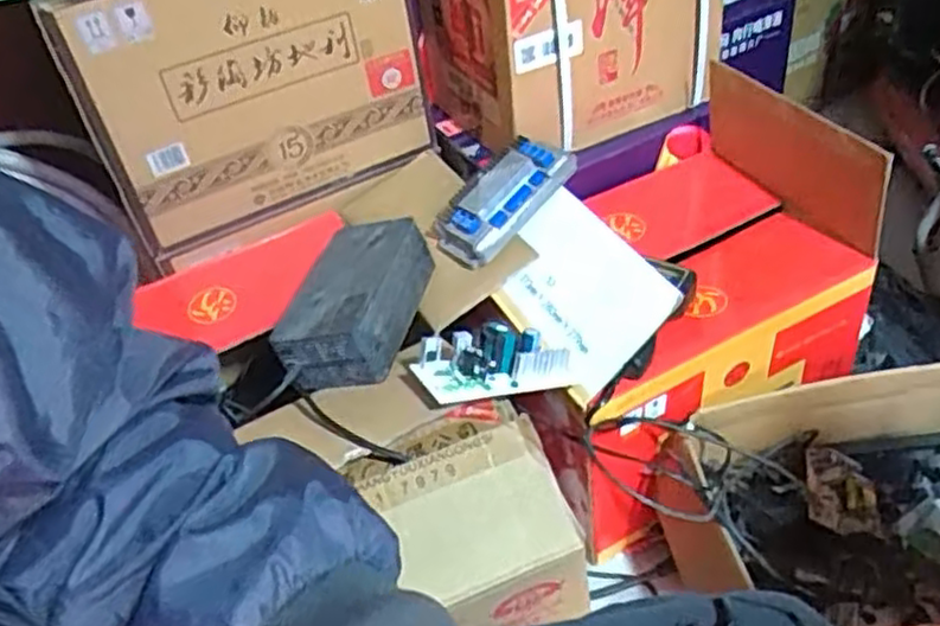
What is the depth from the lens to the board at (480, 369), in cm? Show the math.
Edges: (410, 374), (567, 349)
Real span parallel to the image plane ≈ 14.9 cm
Span in the image = √((567 - 410)² + (374 - 349)²) = 159 px
Focal length ≈ 810 px
Depth = focal length · real span / span in the image = 810 · 14.9 / 159 = 75.9 cm
